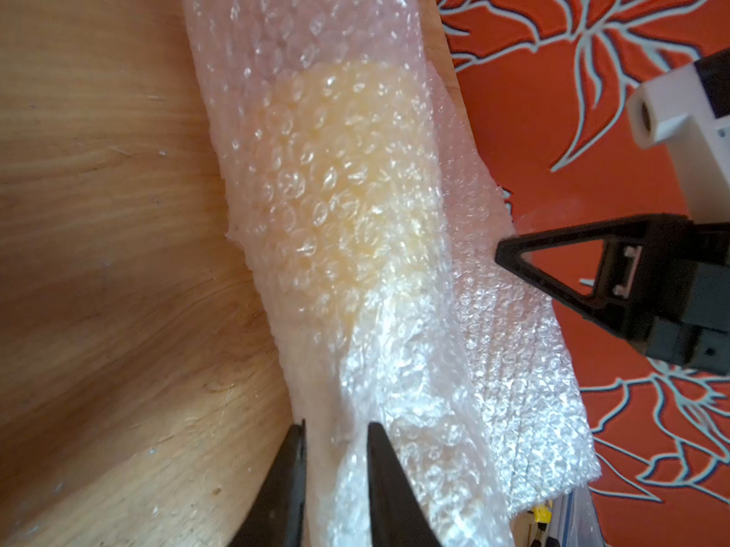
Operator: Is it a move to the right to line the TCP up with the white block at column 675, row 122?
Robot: Yes.
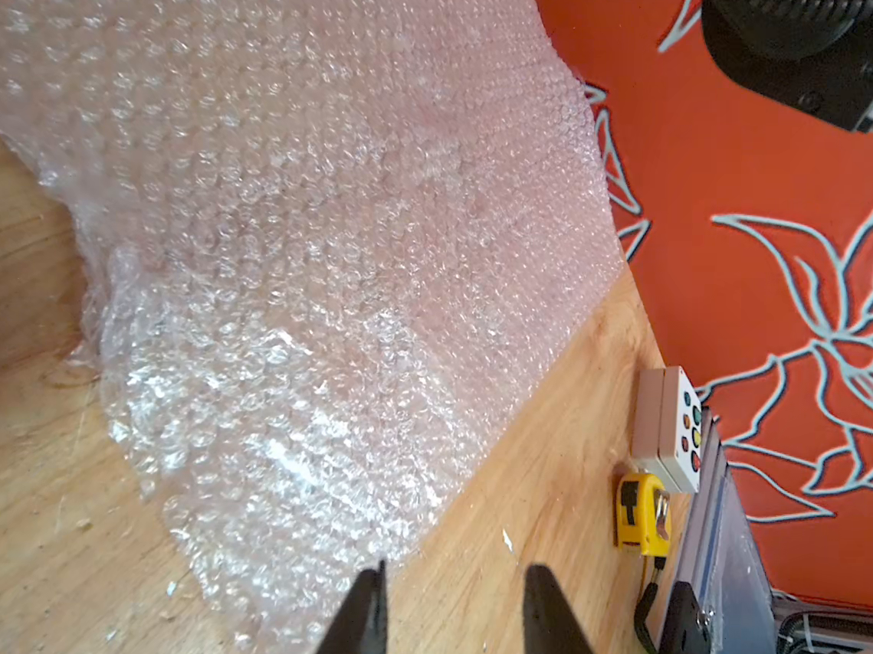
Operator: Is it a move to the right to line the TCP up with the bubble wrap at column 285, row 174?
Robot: No.
